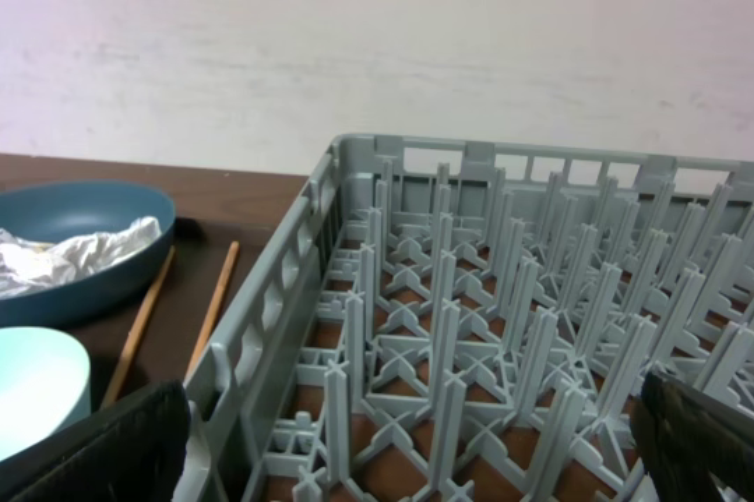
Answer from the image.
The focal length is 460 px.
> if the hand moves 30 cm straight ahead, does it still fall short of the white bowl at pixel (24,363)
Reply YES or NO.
NO
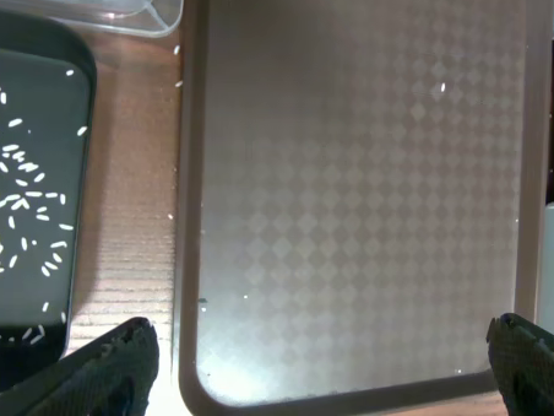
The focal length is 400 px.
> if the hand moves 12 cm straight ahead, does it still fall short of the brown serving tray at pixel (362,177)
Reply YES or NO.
YES
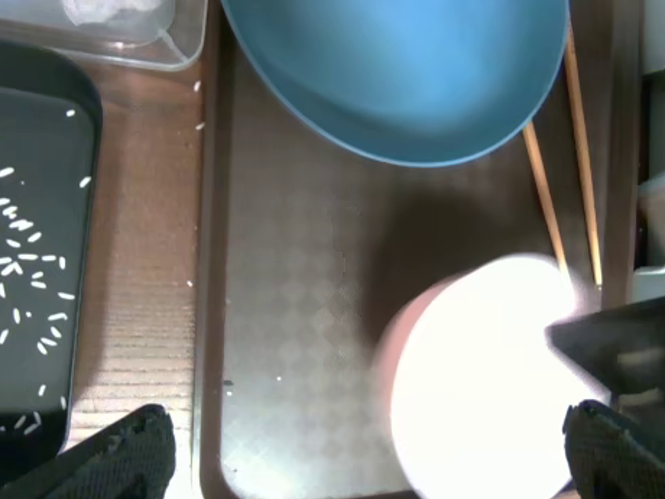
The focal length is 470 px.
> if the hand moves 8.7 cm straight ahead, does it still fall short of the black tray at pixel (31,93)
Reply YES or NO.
YES
